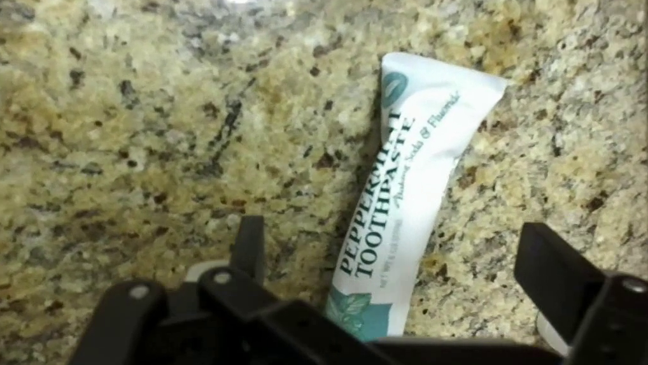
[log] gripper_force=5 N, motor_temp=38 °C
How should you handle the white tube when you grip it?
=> Grip it gently around the middle so the contents aren't squeezed out.
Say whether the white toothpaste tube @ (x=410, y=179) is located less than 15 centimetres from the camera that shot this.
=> no
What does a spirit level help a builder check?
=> Whether a surface is level
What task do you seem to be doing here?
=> Picking up the small tube
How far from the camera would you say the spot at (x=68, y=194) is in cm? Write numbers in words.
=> nineteen centimetres
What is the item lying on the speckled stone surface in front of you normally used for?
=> Cleaning teeth
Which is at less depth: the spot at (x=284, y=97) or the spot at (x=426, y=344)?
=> the spot at (x=426, y=344)
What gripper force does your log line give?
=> The log line gives a gripper force of 5 N.
